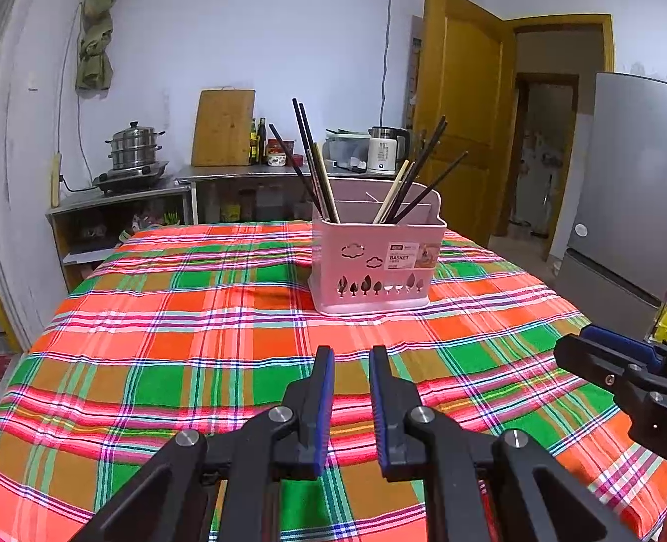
Work out how far the surface at (503, 109) is from the camera's viewpoint. (Unit: centimetres)
=> 166.2 centimetres.
Judging from the image, how far is the surface at (503, 274) from the surface at (363, 108) in centimetres?
=> 163.3 centimetres.
depth from camera for the surface at (121, 205)
(Unit: centimetres)
=> 119.6 centimetres.
Hey, which is nearer the camera, the surface at (363, 108) or the surface at (543, 91)?
=> The surface at (363, 108).
What's the length of the vector from the surface at (543, 91) to the surface at (288, 434) in centimetres?
=> 406.3 centimetres.
what is distance of the surface at (503, 274) to the camera
(Unit: centimetres)
=> 45.8 centimetres.
i need the depth for the surface at (288, 434)
(Unit: centimetres)
=> 7.4 centimetres.
